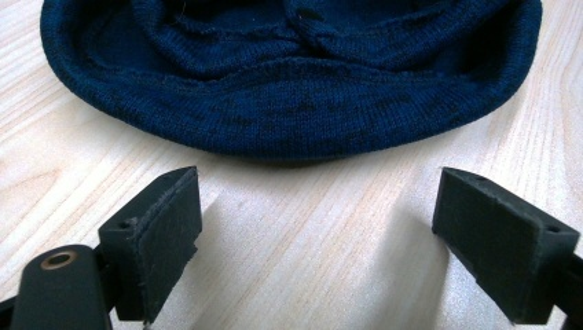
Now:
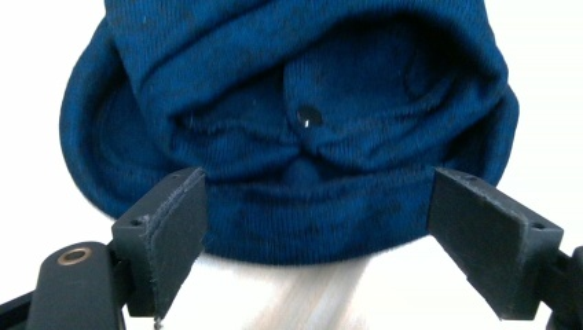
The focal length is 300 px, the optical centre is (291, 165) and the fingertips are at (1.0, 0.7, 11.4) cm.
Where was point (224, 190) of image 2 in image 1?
[212, 83]
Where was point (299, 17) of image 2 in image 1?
out of view
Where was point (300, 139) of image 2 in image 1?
[298, 33]
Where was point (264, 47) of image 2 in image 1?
out of view
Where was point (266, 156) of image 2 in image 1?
[260, 47]
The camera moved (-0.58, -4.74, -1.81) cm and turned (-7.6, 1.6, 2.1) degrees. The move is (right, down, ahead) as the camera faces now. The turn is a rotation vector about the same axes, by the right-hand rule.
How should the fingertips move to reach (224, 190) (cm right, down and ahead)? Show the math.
Match in image 1: (212, 83)
Lens distortion: small
Without the rotation = (212, 83) rotated by (7.6, -1.6, -2.1) degrees = (195, 41)
Parallax in y = 41 − 190 = -149 px
Pixels from centre = 41 − 165 = -124 px
Depth = (focal length × move down − pixels from centre × move ahead) / parallax = (300 × (-4.74) − (-124) × (-1.81)) / (-149) = (-1422 − 224.44) / (-149) = -1646.44 / (-149) = 11.0 cm
Right of the camera = (x − centre x) × depth / focal length = (224 − 291) × 11.0 / 300 = -2.5 cm
Down from the camera = (y − centre y) × depth / focal length = (190 − 165) × 11.0 / 300 = 0.9 cm
Offset = (right, down, depth) − fingertips = (-2.5, 0.9, 11.0) − (1.0, 0.7, 11.4) = (-3.5, 0.2, -0.4) cm
Between the fingers? maybe
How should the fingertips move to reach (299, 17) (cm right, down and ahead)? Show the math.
Match in image 1: out of view, so can't triangulate
Depth ≈ 12.3 cm
Right of the camera = (x − centre x) × depth / focal length = (299 − 291) × 12.3 / 300 = 0.3 cm
Down from the camera = (y − centre y) × depth / focal length = (17 − 165) × 12.3 / 300 = -6.1 cm
Offset = (right, down, depth) − fingertips = (0.3, -6.1, 12.3) − (1.0, 0.7, 11.4) = (-0.7, -6.8, 0.9) cm
Between the fingers? no
